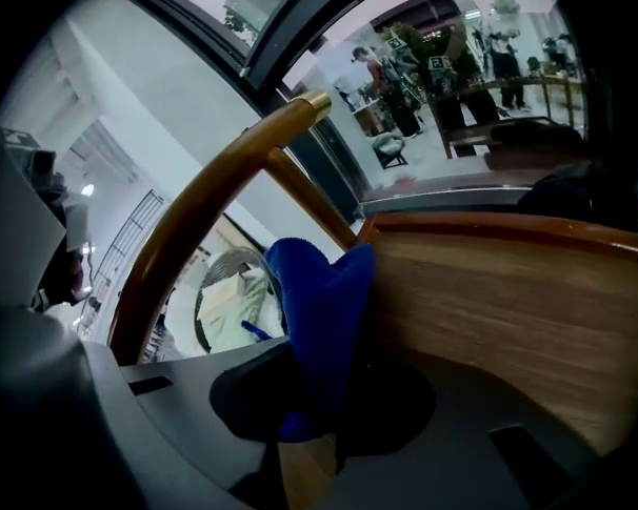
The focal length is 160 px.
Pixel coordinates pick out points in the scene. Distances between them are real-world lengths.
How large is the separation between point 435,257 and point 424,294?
3.0 centimetres

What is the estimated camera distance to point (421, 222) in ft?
0.37

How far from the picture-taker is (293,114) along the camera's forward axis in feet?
0.32

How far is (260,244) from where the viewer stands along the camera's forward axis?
797mm

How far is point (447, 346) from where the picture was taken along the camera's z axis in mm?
66

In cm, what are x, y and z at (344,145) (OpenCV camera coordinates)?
(10.7, -47.0, 60.1)

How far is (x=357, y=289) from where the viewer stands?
0.260 ft

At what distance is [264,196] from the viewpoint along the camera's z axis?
1.491ft

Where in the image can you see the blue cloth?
[322,306]

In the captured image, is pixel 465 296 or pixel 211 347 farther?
pixel 211 347

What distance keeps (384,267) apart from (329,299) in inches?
2.87

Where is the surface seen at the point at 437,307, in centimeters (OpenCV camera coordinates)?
(7.4, 3.3, 8.3)

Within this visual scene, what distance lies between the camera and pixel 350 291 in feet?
0.25

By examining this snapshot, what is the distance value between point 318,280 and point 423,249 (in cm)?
8.9

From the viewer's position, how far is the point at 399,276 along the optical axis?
0.369 ft

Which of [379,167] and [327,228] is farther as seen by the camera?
[379,167]

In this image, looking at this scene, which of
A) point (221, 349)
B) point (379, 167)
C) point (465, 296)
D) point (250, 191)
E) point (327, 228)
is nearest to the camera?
point (465, 296)

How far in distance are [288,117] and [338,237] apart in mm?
108
